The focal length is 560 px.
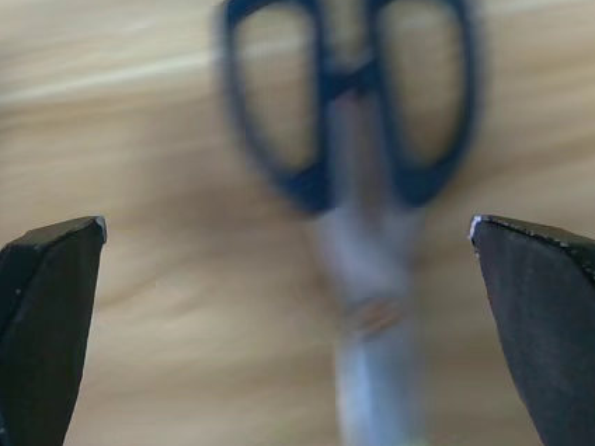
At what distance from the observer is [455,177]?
0.573 ft

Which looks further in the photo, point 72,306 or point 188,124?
point 188,124

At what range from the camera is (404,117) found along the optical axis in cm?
17.9

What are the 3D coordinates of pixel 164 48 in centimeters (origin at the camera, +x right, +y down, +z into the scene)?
(-4.6, -6.0, 18.4)

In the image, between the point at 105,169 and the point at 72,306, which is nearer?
the point at 72,306

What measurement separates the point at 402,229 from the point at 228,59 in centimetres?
8.0

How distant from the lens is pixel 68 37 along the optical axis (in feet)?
0.609

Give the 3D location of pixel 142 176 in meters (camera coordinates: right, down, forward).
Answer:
(-0.050, -0.015, 0.174)

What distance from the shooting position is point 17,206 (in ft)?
0.564

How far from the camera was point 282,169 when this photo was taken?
17.5 cm

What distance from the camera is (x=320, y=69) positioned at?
180 millimetres

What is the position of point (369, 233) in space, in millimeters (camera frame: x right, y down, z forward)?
(21, 3, 169)

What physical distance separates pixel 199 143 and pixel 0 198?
0.222ft

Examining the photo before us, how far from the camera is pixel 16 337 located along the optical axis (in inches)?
2.58

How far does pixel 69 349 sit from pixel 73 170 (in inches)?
4.18

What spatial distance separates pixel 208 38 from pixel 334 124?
0.178ft

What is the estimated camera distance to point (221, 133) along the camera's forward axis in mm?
178

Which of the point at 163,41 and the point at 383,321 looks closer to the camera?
the point at 383,321

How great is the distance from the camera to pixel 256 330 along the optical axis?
164mm

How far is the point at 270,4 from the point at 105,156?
0.252 feet

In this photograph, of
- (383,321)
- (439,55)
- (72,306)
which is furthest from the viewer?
(439,55)

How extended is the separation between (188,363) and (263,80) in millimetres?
93

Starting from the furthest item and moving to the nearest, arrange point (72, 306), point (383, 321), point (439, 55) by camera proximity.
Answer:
point (439, 55)
point (383, 321)
point (72, 306)
